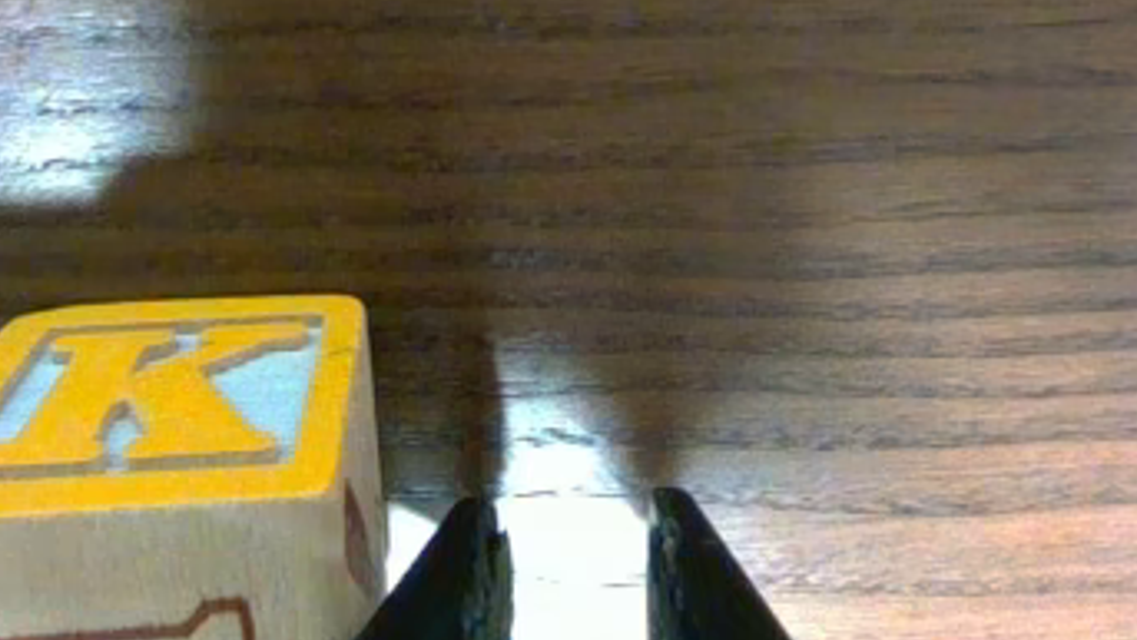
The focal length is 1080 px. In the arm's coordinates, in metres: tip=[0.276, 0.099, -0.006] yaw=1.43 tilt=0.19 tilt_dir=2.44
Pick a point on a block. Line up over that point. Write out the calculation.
Block: pixel (114, 525)
Spot straight below the gripper: (539, 531)
Error right in the picture ≈ -0.028 m
Error up in the picture ≈ 0.022 m
Picture right, in the arm's axes = (cos(yaw), sin(yaw)) = (cos(1.43), sin(1.43)) = (0.140, 0.990)
Picture up, in the arm's axes = (-sin(yaw), cos(yaw)) = (-0.990, 0.140)
Move = error right * picture right + error up * picture up = -0.028 * (0.140, 0.990) + 0.022 * (-0.990, 0.140) = (-0.026, -0.025) m
New position = tip + move = (0.276, 0.099) + (-0.026, -0.025) = (0.250, 0.074) m
Length of the move = sqrt((-0.026)^2 + (-0.025)^2) = 0.036 m
Lined up to begin with (within 0.02 m)? 0.036 >= 0.02, so no
